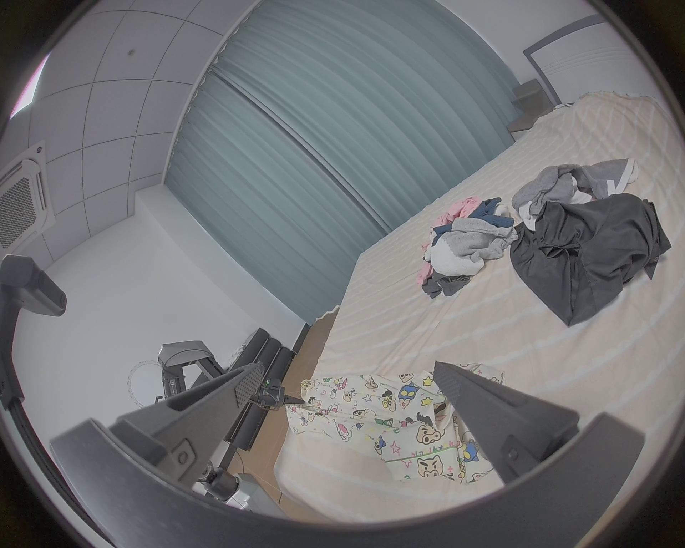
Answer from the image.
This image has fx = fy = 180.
Operator: For this photo, is the point at [245, 274] or the point at [473, 183] closer to the camera?
Robot: The point at [473, 183]
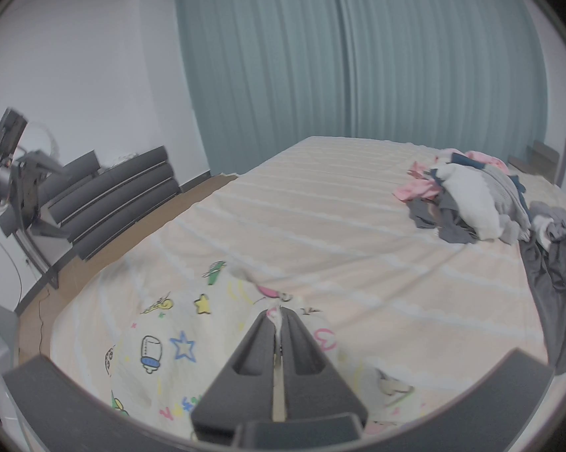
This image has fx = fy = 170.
Operator: For this photo, is the point at [134, 314] or the point at [273, 120] closer to the camera?
Robot: The point at [134, 314]
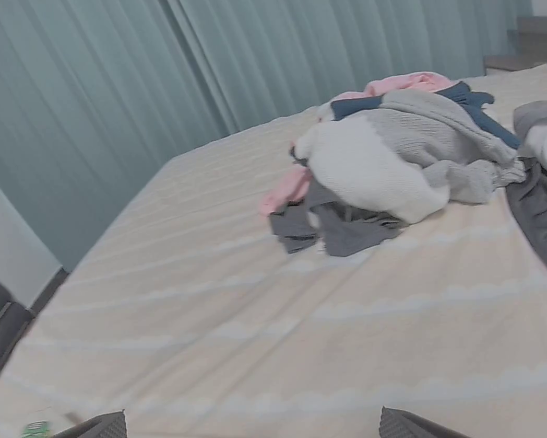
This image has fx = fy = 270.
Operator: For this photo, is the point at [105, 329] or the point at [190, 147] closer to the camera?
Robot: The point at [105, 329]
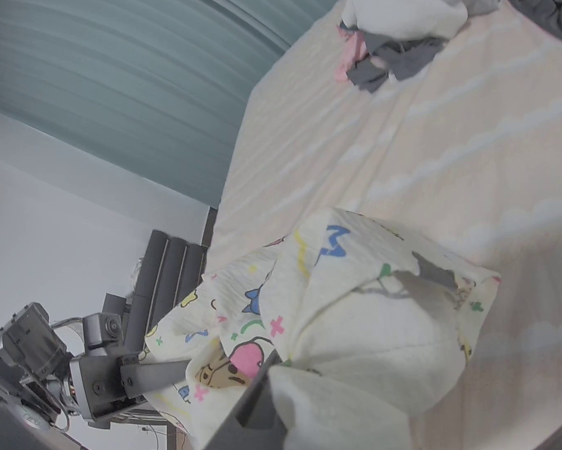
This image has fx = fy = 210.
Operator: For this photo, is the point at [364, 175] or the point at [195, 76] closer to the camera?
Robot: The point at [364, 175]
